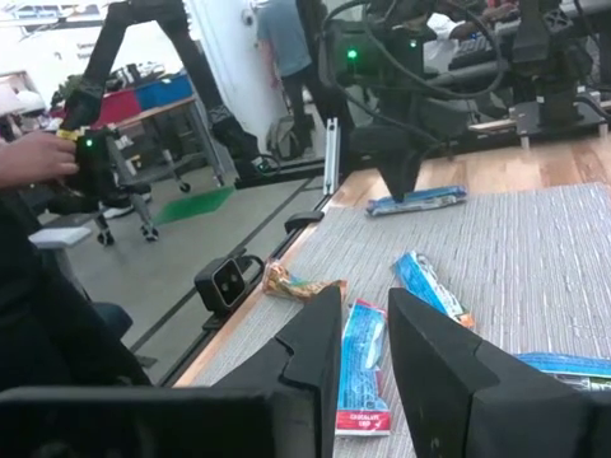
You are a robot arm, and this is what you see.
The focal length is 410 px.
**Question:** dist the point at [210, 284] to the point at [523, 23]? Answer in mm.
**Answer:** 555 millimetres or so.

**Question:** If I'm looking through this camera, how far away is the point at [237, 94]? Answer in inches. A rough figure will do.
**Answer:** I'd estimate 144 inches.

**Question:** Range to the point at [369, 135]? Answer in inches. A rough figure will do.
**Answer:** Somewhere near 19 inches.

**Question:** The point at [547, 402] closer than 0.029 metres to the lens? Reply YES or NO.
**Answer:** NO

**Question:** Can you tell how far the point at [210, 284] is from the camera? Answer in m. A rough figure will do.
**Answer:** I'd estimate 0.44 metres.

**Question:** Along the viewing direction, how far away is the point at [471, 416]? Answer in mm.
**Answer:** I'd estimate 57 millimetres.

